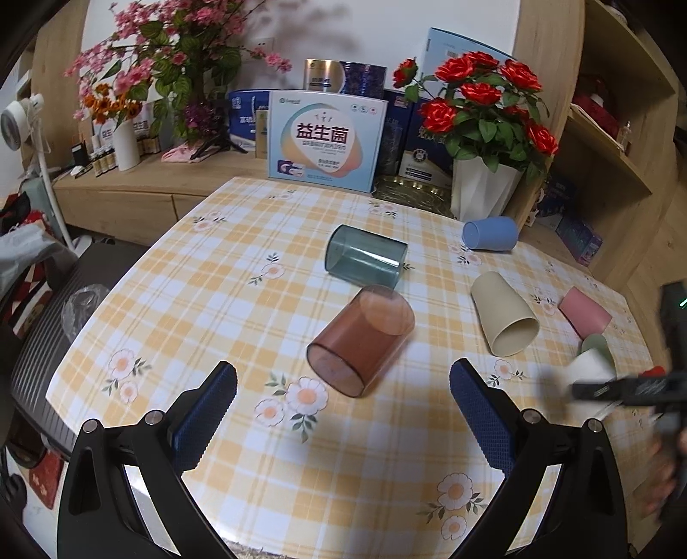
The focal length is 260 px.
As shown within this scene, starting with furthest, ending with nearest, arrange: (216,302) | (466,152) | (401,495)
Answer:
(466,152)
(216,302)
(401,495)

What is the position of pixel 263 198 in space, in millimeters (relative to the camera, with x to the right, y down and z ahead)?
(-157, -174, 494)

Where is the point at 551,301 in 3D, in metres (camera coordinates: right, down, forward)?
(0.403, 0.030, 0.392)

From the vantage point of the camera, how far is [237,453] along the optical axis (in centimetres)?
18.3

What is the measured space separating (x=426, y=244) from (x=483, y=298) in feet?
0.55

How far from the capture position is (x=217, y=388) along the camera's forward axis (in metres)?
0.09

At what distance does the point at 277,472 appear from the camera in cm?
17.7

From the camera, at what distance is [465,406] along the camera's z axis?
0.09 m

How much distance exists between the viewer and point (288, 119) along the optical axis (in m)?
0.53

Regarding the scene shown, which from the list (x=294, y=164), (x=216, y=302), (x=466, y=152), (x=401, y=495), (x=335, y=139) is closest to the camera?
(x=401, y=495)

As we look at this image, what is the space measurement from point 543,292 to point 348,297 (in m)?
0.39

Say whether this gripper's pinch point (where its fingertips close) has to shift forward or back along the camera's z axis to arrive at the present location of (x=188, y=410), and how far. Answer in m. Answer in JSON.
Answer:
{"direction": "back", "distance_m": 0.060}

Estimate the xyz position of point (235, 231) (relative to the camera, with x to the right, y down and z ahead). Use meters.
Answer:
(-0.174, -0.088, 0.404)

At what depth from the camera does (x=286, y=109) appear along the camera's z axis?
513mm

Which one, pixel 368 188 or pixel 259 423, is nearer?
pixel 259 423

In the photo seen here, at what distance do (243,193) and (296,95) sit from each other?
26.4cm

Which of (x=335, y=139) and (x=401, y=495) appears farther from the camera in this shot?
(x=335, y=139)

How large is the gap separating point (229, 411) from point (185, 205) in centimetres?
62.4

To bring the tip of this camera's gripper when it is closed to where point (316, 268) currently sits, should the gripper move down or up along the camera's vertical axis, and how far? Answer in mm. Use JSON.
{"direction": "up", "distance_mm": 58}

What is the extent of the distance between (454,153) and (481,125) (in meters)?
0.09

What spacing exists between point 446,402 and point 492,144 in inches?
17.99

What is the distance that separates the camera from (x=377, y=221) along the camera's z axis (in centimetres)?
48.2

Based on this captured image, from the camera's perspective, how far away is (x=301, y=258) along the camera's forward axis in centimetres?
37.6

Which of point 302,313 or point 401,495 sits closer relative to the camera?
point 401,495

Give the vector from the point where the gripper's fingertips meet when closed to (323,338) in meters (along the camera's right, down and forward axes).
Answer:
(-0.015, 0.009, 0.084)

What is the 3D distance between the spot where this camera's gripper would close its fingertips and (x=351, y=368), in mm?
74

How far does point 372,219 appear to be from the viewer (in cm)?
48.2
